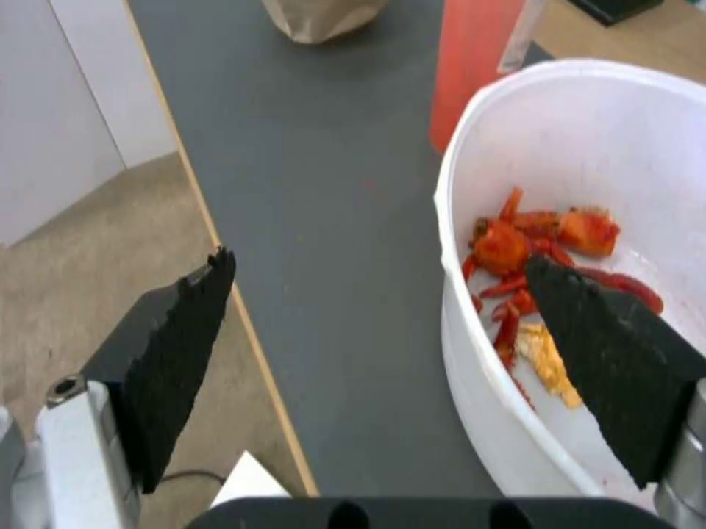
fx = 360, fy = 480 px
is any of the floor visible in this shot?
yes, you can see some tan-coloured floor on the left.
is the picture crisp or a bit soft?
it's a bit soft and low-res, though the main things are still easy to make out.
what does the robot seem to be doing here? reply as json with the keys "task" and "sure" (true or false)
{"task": "reaching toward a white tub with red-orange shellfish-like pieces in it, maybe to pick something up or move the tub", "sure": false}
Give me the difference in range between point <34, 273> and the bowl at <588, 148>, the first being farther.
Roughly 915 mm farther from the camera.
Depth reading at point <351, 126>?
About 325 mm.
